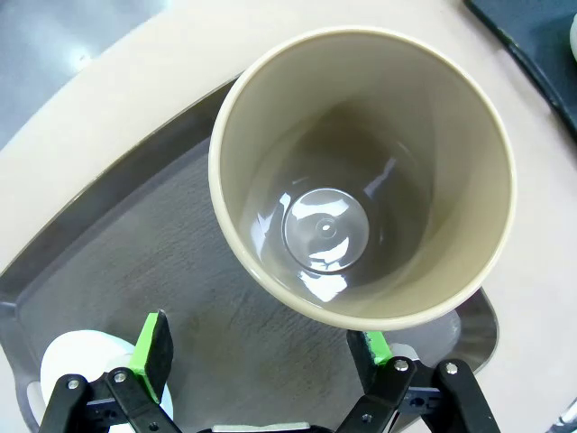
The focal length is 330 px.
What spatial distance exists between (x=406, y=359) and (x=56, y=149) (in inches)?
13.42

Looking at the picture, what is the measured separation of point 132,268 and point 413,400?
224mm

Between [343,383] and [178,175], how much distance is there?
206mm

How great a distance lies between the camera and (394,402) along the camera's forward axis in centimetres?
8.0

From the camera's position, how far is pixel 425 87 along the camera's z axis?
10.0cm

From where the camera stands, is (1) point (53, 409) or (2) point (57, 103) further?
(2) point (57, 103)

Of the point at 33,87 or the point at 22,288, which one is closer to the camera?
the point at 22,288

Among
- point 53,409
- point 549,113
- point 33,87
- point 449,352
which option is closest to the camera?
point 53,409

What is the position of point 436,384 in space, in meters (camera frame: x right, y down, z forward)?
(0.051, 0.053, 0.090)

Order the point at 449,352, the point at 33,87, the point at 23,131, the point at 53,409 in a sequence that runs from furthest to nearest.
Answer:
the point at 33,87 > the point at 23,131 > the point at 449,352 > the point at 53,409

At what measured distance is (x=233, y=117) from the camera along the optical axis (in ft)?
0.29

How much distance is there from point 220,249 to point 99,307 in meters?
0.12

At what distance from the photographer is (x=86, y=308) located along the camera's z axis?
0.24 m

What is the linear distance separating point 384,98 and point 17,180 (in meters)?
0.36

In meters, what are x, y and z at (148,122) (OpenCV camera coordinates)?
(-0.117, -0.089, 0.263)

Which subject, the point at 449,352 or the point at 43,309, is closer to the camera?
the point at 449,352

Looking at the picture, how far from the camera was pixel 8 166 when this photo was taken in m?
0.27

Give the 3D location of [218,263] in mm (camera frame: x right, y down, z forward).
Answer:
(-47, 30, 239)

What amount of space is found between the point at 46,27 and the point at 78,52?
20.18 inches

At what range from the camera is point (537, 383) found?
0.695ft

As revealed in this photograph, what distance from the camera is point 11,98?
136.3 centimetres

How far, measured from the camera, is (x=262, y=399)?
225 mm

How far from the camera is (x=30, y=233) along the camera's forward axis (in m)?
0.26
